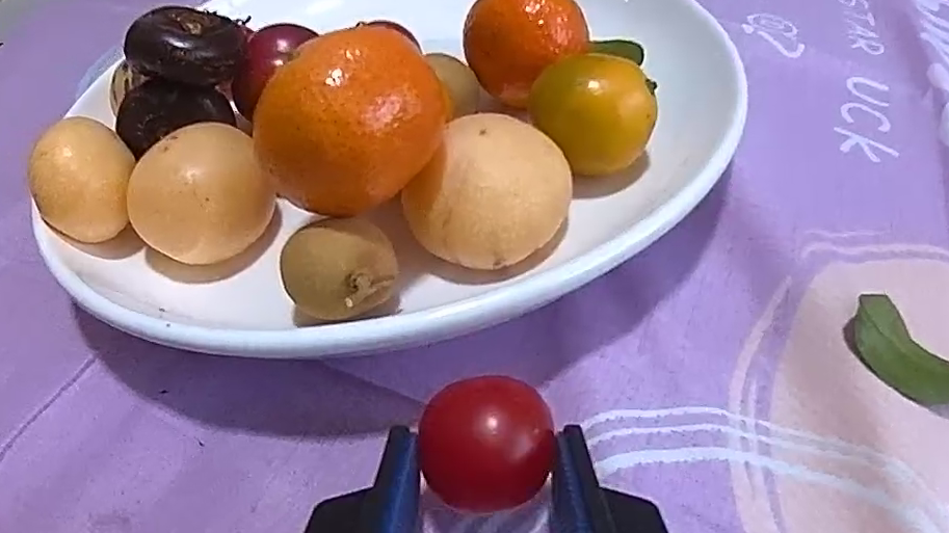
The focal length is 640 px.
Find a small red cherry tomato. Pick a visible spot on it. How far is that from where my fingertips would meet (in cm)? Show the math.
Where the fingertips would meet: at (489, 464), depth ≈ 12.9 cm
Small red cherry tomato: at (486, 442), depth ≈ 11.6 cm
Ahead = object depth - fingertip depth = 11.6 - 12.9 = -1.3 cm
Right of the fingertips ≈ -0.1 cm
Down from the fingertips ≈ -0.8 cm
Straight-line distance = √(ahead² + right² + down²) = √((-1.3)² + (-0.1)² + (-0.8)²) = 1.5 cm
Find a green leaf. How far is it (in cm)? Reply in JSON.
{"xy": [914, 369], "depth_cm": 14.2}
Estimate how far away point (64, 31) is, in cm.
41.8
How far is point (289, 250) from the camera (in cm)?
15.1
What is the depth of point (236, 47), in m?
0.192
